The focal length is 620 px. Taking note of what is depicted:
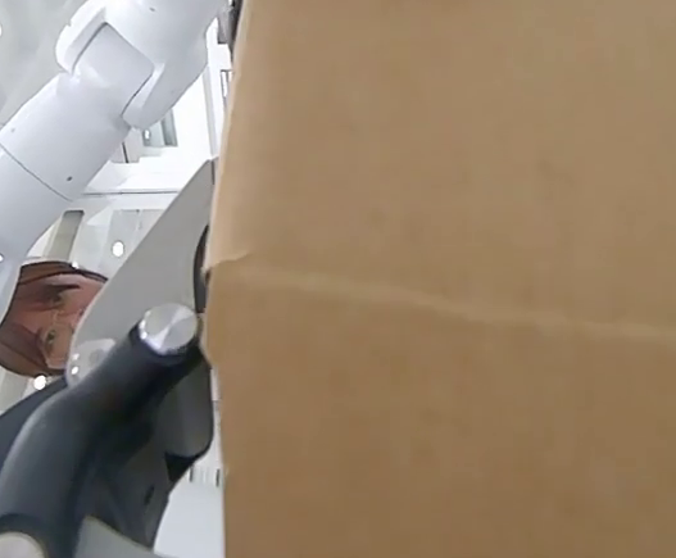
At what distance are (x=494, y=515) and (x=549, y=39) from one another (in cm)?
5.8

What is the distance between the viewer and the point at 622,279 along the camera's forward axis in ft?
0.216

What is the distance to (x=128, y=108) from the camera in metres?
0.461

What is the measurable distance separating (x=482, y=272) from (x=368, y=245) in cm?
1.2

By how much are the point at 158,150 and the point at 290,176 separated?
5984mm

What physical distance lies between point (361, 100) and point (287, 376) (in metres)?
0.033

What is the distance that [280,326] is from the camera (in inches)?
2.36

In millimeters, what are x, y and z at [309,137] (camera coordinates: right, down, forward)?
(-3, -16, 67)

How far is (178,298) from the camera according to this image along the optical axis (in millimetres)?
91

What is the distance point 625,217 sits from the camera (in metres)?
0.068

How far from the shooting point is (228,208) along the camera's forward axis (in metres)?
0.062

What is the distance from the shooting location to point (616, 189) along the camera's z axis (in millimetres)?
70

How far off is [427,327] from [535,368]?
0.036ft

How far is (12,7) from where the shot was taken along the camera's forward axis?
535.8cm

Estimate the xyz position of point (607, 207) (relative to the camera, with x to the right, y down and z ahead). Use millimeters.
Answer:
(30, -8, 69)

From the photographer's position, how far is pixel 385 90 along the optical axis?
72mm

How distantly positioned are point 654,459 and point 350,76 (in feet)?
0.166

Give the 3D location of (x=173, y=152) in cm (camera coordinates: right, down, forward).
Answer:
(-156.3, -119.7, 566.0)
